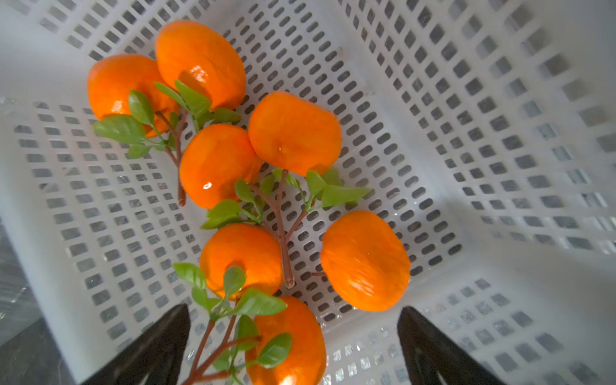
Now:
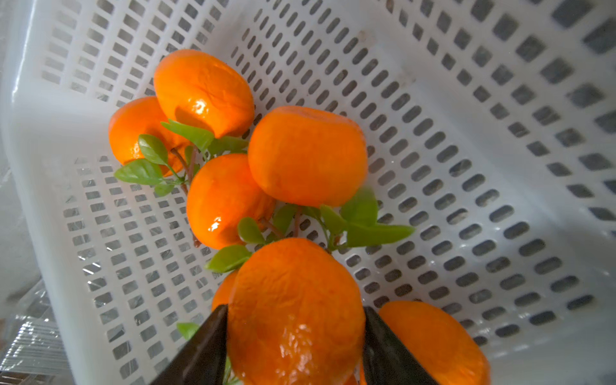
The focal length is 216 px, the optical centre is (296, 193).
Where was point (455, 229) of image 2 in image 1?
[391, 202]
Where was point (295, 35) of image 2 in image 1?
[286, 35]
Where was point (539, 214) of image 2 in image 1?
[438, 193]
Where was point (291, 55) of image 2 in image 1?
[281, 51]
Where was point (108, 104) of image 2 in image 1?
[79, 52]
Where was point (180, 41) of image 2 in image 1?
[173, 10]
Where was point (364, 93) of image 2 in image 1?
[338, 95]
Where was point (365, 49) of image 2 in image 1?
[341, 62]
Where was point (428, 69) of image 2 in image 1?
[384, 87]
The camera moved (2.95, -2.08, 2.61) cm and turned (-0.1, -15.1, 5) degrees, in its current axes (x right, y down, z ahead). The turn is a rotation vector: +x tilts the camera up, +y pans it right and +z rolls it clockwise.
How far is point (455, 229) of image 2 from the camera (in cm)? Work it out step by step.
Same point in image 1: (391, 202)
Lens distortion: small
With the camera's turn undone = (391, 202) rotated by (0.1, 15.1, -5) degrees = (470, 191)
Parallax in y = 191 - 229 = -38 px
Pixels from centre = 191 - 193 = -2 px
Depth = (focal length * move down - pixels from centre * move ahead) / parallax = (216 * (-2.08) - (-2) * 2.61) / (-38) = (-449.28 - (-5.22)) / (-38) = -444.06 / (-38) = 11.7 cm
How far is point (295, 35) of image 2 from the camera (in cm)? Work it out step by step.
Same point in image 1: (286, 35)
Lens distortion: small, but non-square pixels can throw off triangulation
Estimated depth: about 15.5 cm
